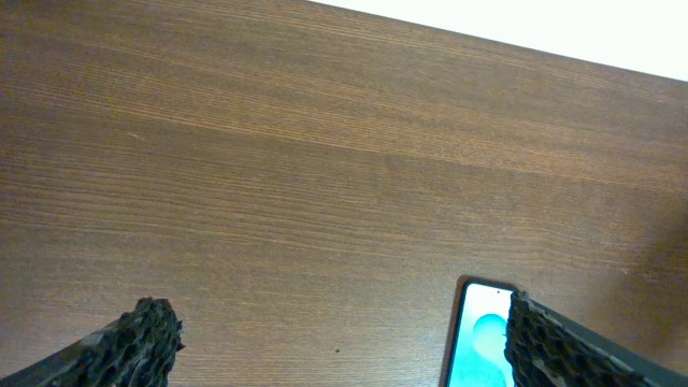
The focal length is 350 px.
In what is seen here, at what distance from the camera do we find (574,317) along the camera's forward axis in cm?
39.0

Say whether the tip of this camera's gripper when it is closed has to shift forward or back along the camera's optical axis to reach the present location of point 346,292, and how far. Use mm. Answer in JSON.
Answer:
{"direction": "forward", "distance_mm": 248}

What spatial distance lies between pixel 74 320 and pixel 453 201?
0.369m

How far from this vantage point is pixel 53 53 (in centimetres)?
30.9

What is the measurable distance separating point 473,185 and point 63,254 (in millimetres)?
396

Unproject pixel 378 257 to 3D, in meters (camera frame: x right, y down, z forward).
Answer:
(0.034, 0.064, 0.352)

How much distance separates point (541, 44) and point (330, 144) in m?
0.277

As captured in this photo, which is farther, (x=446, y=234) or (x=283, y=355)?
(x=446, y=234)

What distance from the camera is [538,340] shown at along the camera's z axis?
0.083m

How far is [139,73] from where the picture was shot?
0.322 meters

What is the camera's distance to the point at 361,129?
359mm

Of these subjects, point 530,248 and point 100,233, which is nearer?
point 100,233

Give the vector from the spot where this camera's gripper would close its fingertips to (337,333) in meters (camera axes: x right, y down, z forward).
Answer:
(-0.006, 0.102, 0.242)

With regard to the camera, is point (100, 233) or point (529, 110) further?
point (529, 110)

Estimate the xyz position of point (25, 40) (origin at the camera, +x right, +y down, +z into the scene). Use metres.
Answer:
(-0.282, -0.136, 0.306)

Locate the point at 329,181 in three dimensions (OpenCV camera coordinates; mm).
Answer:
(-15, -13, 349)

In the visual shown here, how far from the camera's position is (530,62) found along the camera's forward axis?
0.406 metres

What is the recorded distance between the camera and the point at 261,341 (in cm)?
32.4

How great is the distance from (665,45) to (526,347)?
47.5 centimetres

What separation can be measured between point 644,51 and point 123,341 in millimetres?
545

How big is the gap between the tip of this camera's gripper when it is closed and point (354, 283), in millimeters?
256

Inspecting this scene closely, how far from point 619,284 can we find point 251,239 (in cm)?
42.3

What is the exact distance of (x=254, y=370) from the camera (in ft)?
1.051

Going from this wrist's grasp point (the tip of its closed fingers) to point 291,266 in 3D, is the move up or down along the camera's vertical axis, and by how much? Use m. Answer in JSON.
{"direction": "down", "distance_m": 0.035}

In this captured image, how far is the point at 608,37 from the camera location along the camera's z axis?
1.245 feet
